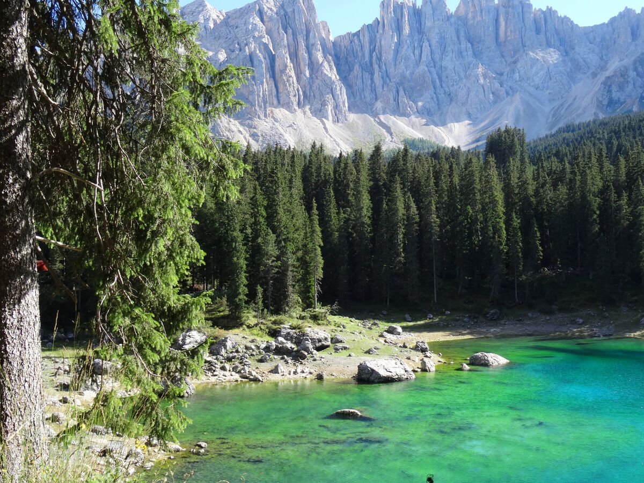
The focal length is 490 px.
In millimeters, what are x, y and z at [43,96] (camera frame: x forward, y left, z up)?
(6327, 3534, 1836)

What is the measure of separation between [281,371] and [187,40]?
2414 centimetres

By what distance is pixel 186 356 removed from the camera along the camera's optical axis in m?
7.66

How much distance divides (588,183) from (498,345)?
107ft

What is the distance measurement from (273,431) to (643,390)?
19471 millimetres

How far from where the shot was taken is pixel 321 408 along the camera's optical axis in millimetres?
21518

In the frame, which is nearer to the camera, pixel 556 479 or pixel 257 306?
pixel 556 479

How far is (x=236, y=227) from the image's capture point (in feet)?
133

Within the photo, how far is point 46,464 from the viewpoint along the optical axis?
4.89m

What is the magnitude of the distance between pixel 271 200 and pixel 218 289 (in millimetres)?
9515

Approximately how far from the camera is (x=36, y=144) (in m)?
6.87

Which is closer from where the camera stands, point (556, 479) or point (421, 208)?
point (556, 479)

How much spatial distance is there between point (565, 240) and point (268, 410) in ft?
172

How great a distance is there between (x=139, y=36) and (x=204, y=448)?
13.2 m

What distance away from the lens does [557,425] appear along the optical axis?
1886 cm

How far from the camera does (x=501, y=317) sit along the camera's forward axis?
52.6 m

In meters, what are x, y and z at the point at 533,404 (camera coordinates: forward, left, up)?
(21.91, -9.69, -7.48)

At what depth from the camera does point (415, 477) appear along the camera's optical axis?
13.9 meters

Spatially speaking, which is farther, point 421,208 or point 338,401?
point 421,208

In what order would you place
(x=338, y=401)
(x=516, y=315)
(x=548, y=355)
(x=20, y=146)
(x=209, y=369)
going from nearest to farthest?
(x=20, y=146) < (x=338, y=401) < (x=209, y=369) < (x=548, y=355) < (x=516, y=315)

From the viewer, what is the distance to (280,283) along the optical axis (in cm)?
4271

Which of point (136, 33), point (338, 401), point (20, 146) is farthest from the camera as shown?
point (338, 401)

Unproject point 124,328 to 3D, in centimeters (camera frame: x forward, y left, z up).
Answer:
(684, 272, -120)
